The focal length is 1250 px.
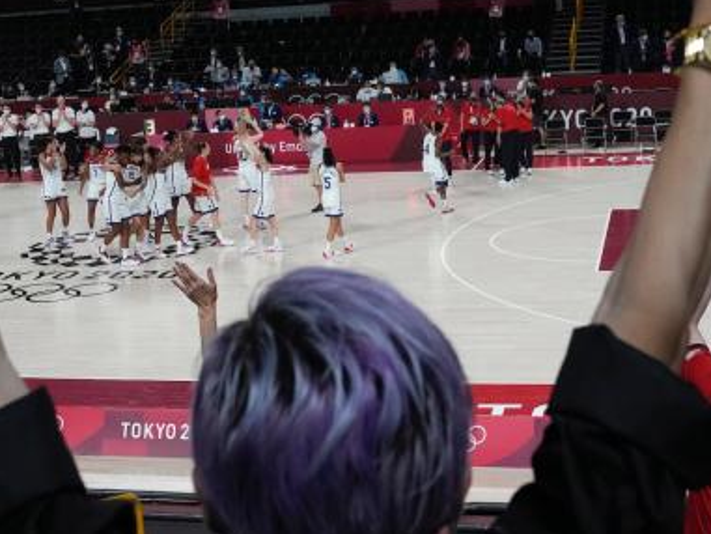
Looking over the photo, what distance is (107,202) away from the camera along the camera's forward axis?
60.4ft

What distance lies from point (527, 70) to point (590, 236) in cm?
1573

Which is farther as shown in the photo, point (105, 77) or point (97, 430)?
point (105, 77)

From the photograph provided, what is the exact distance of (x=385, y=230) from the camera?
2001 centimetres

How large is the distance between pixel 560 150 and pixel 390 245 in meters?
12.0

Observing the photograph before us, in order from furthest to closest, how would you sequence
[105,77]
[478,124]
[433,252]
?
1. [105,77]
2. [478,124]
3. [433,252]

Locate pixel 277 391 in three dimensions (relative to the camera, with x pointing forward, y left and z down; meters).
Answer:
(1.29, 0.08, 0.13)

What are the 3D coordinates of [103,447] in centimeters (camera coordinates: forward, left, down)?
(1043, 208, 148)

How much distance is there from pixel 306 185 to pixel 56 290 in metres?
9.90

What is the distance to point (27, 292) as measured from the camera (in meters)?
16.9

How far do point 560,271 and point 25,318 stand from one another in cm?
686

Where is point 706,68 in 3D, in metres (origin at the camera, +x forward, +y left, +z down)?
(1.54, -0.44, -0.25)

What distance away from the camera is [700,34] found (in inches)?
60.7

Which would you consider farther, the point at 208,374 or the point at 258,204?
the point at 258,204

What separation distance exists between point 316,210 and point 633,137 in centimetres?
1060

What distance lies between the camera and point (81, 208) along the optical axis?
955 inches

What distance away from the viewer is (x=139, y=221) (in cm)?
1858

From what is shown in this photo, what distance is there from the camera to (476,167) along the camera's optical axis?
89.9ft

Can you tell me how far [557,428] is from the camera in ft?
4.70

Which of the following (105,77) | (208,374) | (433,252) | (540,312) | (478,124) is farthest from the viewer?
(105,77)

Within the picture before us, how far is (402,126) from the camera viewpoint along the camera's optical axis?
29.0 meters

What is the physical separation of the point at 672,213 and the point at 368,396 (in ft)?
1.53

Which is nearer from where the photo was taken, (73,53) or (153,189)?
(153,189)
